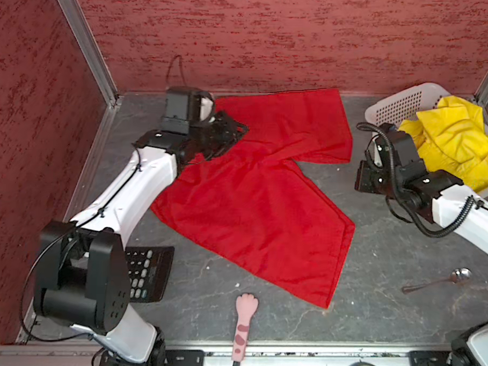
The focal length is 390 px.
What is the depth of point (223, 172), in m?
1.037
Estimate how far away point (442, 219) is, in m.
0.603
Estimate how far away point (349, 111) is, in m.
1.223
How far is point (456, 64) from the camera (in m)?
1.185
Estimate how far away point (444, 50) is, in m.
1.143
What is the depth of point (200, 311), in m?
0.828
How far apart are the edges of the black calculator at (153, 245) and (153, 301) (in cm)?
12.1
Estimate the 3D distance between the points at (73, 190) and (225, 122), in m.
0.569
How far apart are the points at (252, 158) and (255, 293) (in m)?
0.355
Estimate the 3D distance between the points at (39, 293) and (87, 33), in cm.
81.1
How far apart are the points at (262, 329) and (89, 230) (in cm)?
48.5
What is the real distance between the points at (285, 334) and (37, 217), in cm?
62.2
